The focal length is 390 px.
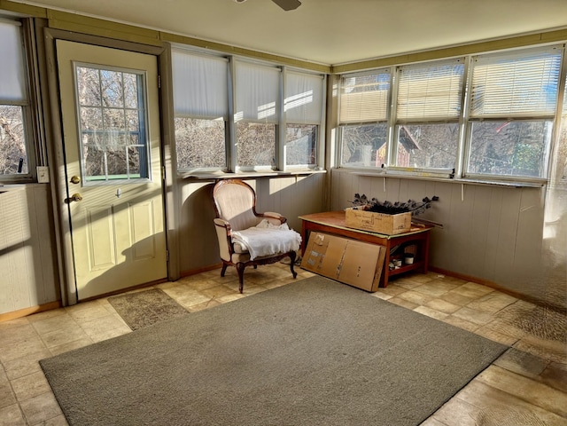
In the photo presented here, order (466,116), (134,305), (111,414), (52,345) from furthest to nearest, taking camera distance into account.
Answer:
1. (466,116)
2. (134,305)
3. (52,345)
4. (111,414)

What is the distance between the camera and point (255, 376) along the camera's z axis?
234 centimetres

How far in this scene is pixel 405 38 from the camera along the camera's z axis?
3.71 meters

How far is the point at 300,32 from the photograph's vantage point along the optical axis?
140 inches

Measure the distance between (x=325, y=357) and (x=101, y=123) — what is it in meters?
2.63

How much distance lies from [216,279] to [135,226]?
3.16 ft

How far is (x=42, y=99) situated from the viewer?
301cm

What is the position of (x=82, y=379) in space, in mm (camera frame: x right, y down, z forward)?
(-1180, 976, 2301)

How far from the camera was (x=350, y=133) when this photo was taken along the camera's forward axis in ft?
16.7

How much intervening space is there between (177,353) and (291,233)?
172cm

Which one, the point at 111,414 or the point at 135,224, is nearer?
the point at 111,414

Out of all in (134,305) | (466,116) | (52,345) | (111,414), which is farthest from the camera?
(466,116)

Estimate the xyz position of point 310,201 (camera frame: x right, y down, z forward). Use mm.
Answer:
(360, -147, 5211)

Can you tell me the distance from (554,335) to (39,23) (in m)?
4.50

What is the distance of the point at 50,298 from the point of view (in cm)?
327

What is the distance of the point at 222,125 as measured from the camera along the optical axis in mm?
4227

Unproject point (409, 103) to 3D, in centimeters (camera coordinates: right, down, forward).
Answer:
(143, -124, 442)

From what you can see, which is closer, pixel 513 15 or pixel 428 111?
pixel 513 15

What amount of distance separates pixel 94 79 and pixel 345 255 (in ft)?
9.18

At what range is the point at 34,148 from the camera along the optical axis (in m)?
3.07

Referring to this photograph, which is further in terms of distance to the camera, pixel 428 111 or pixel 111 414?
pixel 428 111

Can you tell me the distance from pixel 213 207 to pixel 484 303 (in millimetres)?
2717

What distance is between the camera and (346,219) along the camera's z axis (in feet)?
13.6
